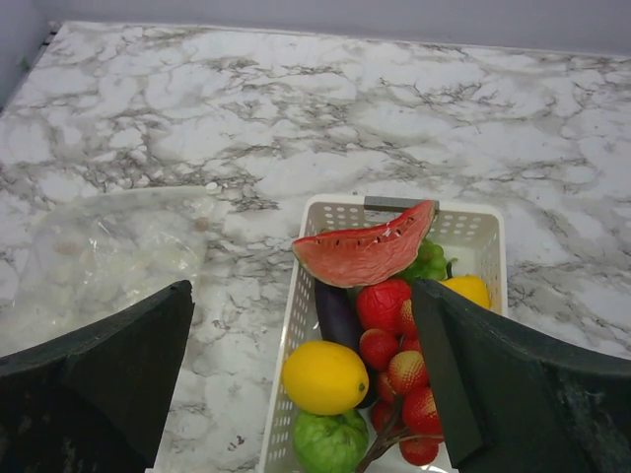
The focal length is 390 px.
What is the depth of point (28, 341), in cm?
50.0
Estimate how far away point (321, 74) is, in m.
0.613
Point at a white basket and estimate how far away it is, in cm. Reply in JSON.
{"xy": [467, 229], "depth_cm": 43.4}
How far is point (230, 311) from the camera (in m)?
0.480
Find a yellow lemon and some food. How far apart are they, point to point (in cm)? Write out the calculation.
Yellow lemon: at (325, 376), depth ≈ 33.4 cm
Food: at (356, 256), depth ≈ 39.7 cm
Gap across the image ≈ 10.6 cm
Depth gap = 39.7 - 33.4 = 6.3 cm
Distance = √(gap across the image² + depth gap²) = √(10.6² + 6.3²) = 12.3 cm
